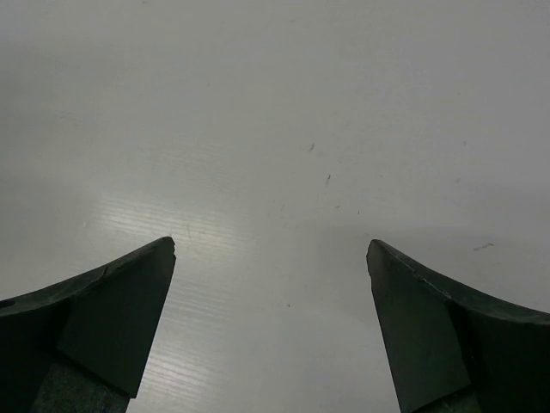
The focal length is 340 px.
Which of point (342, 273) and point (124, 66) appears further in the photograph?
point (124, 66)

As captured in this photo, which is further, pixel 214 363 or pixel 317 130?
pixel 317 130

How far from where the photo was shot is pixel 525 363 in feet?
0.176

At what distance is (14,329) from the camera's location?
6.3cm

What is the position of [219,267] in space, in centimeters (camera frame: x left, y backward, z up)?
(5.6, -30.7, -5.6)

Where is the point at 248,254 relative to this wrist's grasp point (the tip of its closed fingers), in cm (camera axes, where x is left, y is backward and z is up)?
(2.5, -15.9, -2.6)

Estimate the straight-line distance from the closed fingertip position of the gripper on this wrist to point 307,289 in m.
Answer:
0.159

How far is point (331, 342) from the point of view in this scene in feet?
0.927

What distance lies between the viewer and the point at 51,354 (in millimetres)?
72

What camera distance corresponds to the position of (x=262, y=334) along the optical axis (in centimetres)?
28.8

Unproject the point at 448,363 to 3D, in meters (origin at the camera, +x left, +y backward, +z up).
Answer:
(-0.038, -0.076, -0.036)

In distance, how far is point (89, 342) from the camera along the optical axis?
86 mm

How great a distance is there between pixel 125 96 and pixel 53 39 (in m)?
0.130

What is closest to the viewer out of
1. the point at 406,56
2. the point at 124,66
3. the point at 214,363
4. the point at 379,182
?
the point at 214,363

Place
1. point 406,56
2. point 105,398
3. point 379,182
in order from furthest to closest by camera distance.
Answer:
point 406,56 → point 379,182 → point 105,398

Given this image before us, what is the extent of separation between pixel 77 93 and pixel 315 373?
1.237 ft

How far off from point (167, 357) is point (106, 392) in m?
0.215

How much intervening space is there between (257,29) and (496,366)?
1.290 ft

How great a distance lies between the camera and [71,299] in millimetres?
81

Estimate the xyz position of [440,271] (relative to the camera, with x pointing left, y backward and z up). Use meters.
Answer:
(-0.137, -0.291, -0.058)

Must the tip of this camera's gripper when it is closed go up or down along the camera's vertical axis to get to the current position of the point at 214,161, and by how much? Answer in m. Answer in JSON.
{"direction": "up", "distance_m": 0.062}

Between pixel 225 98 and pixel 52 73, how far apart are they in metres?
0.207

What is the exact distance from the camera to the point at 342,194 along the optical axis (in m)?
0.316

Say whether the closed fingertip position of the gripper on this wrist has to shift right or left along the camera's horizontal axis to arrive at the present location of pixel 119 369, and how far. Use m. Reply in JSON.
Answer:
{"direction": "left", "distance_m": 0.044}

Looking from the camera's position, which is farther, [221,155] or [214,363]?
[221,155]

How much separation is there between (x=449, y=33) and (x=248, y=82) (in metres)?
0.220

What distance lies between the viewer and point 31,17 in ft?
1.331
